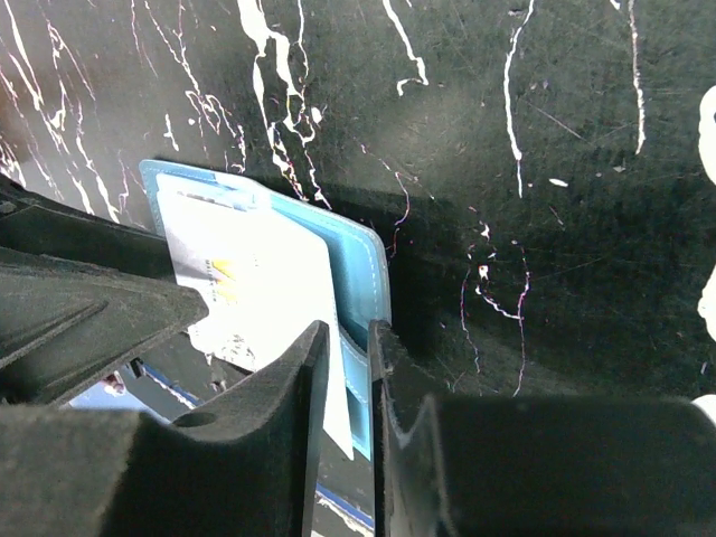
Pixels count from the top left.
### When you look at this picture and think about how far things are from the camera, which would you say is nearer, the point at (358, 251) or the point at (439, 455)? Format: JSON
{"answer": "point at (439, 455)"}

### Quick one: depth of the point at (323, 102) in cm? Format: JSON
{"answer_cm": 15.3}

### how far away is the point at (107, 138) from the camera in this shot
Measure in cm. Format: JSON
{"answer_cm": 25.6}

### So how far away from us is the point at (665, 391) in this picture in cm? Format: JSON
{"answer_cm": 12.5}

